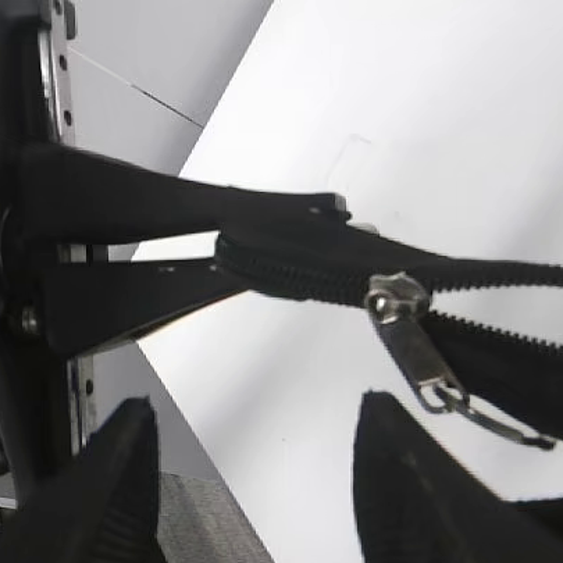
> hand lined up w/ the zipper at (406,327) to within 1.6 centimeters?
no
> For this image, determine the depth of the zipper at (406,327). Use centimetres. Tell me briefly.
It's roughly 12.7 centimeters from the lens.
